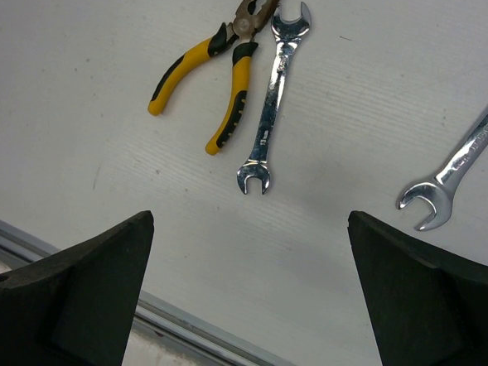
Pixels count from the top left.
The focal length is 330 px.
how far till the fingertips are even with the wrench @ (288, 32)

Around 17.0 cm.

Determine the left-right offset of the wrench @ (288, 32) from the fingertips.

Right by 3.1 cm.

How far is the big yellow-black pliers from where the fingertips are?

Around 17.4 cm.

